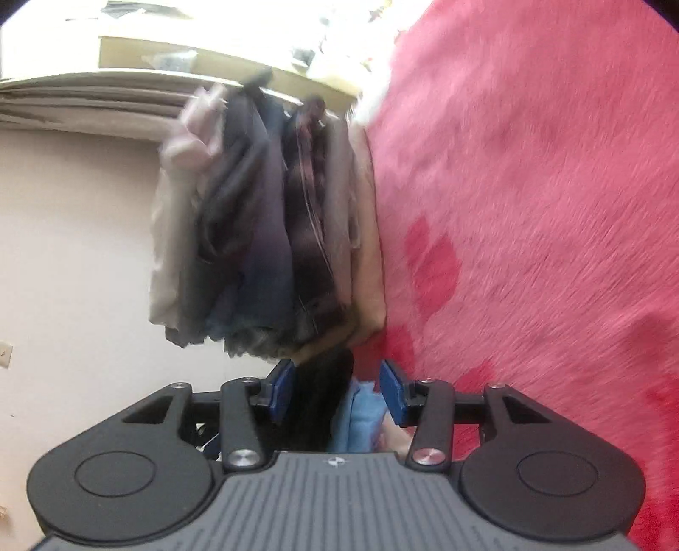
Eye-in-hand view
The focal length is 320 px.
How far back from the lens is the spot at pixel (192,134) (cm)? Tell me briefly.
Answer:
The camera is 16.9 cm from the spot at pixel (192,134).
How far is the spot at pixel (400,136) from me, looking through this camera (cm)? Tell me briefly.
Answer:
Estimated at 26.2 cm.
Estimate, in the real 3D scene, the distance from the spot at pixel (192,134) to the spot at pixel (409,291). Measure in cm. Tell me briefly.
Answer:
The distance is about 18.0 cm.
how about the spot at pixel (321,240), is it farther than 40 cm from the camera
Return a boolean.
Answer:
false
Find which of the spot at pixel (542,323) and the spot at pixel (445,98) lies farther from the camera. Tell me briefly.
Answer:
the spot at pixel (445,98)
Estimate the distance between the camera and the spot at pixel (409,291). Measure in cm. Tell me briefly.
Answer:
I'd say 21.7 cm.
